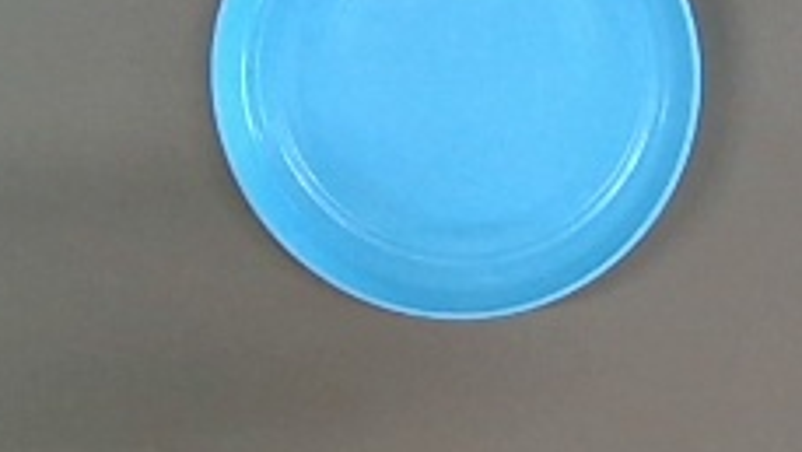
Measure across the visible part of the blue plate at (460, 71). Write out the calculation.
True size ≈ 19.7 cm
Edge pixels: (211, 75), (698, 75)
Size in the image = 698 - 211 = 487 px
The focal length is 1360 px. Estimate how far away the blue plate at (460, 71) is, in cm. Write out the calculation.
Distance = focal length × true size / size in the image = 1360 × 19.7 / 487 = 55.0 cm
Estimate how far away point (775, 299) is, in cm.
57.9
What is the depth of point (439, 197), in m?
0.569
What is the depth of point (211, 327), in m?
0.587
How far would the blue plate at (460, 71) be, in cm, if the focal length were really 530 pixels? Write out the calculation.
Distance = focal length × true size / size in the image = 530 × 19.7 / 487 = 21.4 cm
